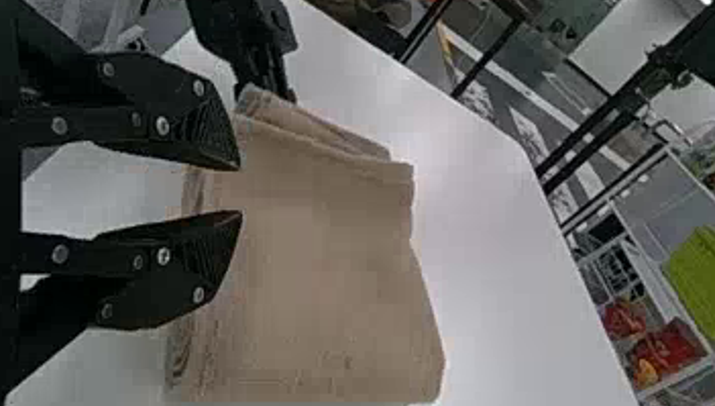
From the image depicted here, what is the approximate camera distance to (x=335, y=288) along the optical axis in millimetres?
287

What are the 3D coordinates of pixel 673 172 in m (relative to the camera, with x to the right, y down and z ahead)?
(1.399, -0.134, 1.842)

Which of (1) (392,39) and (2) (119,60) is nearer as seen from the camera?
(2) (119,60)

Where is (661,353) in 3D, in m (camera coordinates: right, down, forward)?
(0.977, 0.488, 1.359)

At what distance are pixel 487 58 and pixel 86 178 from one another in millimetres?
1840

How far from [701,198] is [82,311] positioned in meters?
2.04

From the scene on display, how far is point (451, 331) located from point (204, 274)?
0.27 metres

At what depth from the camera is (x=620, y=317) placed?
1441mm

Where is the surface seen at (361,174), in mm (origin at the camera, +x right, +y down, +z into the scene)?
(3, -21, 318)

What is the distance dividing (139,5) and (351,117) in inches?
67.09

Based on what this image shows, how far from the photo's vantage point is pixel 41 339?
0.389 feet

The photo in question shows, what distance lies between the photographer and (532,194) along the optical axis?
0.73 m

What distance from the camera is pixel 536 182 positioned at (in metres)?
0.79

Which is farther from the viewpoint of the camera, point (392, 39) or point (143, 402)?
point (392, 39)

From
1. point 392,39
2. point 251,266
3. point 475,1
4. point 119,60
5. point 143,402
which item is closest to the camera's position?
point 119,60

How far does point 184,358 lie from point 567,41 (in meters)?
10.22

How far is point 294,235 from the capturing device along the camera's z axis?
0.953 ft

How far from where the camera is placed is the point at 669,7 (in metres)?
7.74

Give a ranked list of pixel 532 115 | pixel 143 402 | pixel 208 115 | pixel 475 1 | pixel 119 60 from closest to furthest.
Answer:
pixel 119 60 < pixel 208 115 < pixel 143 402 < pixel 532 115 < pixel 475 1

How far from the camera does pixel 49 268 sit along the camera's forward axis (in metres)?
0.12

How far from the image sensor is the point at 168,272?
153 millimetres

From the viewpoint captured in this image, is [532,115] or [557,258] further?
[532,115]

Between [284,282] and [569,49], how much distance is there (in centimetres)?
1020.5
